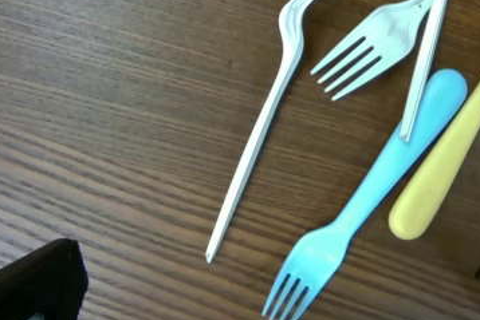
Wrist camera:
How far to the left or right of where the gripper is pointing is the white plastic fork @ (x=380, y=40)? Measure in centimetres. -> 4.3 cm right
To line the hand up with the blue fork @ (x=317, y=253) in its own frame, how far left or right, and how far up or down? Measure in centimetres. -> 1.3 cm right, 9.2 cm down
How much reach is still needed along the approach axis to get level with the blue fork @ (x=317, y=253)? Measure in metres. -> 0.095 m
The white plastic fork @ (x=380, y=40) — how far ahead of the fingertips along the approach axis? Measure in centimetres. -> 13.3 cm
